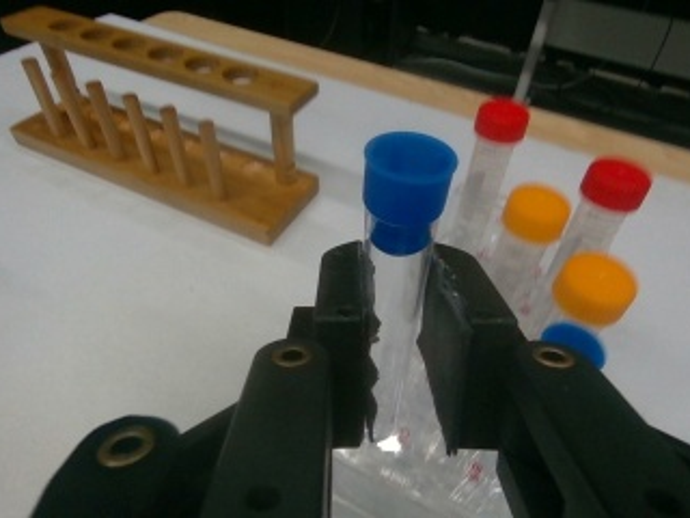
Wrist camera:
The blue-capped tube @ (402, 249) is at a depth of 7.4 cm.
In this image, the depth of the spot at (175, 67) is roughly 29.4 cm.
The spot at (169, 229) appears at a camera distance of 31.4 cm.
